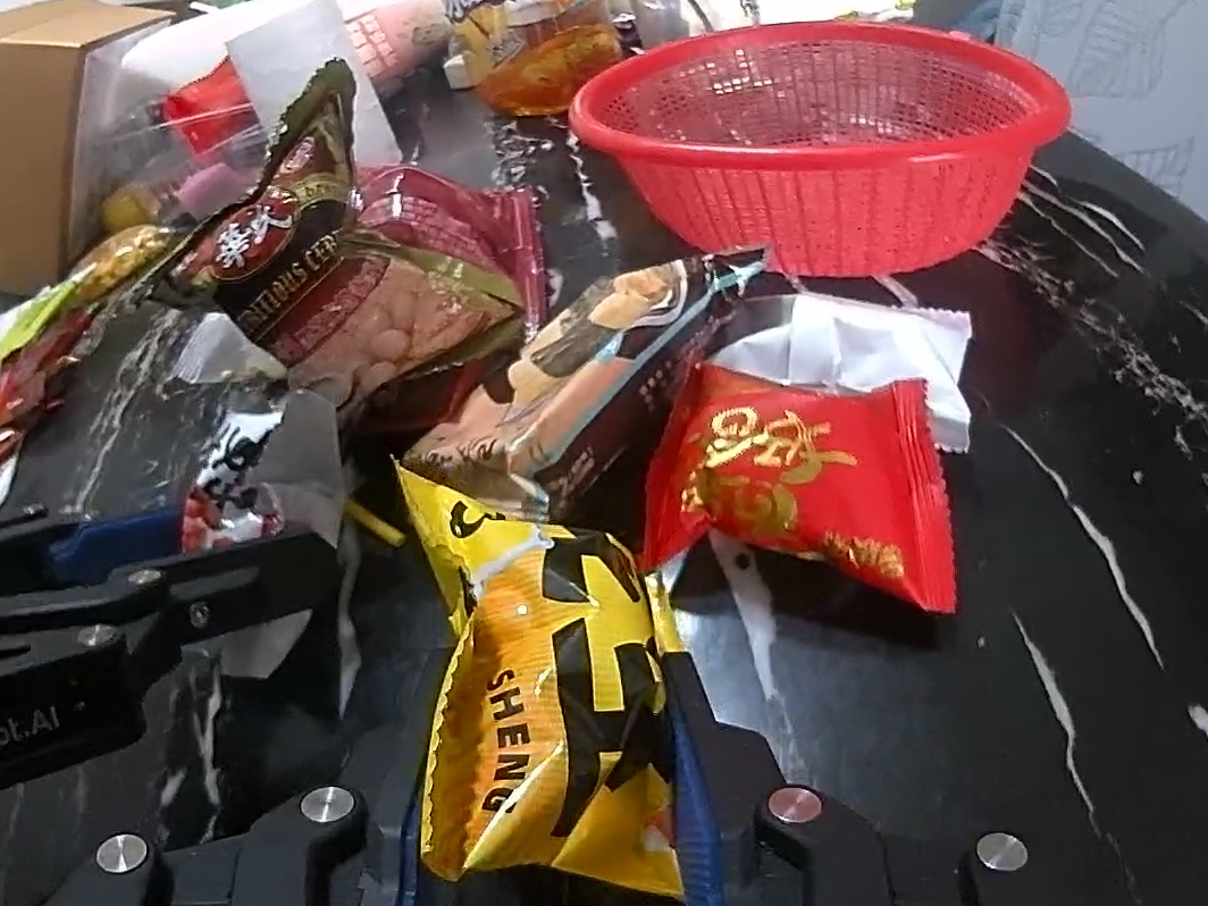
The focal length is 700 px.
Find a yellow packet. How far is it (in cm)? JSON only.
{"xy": [547, 765], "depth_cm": 8.7}
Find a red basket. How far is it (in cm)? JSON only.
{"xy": [913, 186], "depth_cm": 15.1}
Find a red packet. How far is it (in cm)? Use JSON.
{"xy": [812, 474], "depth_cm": 12.5}
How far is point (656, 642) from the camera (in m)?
0.11
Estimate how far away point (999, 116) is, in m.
0.20
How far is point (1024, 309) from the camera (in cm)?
17.9
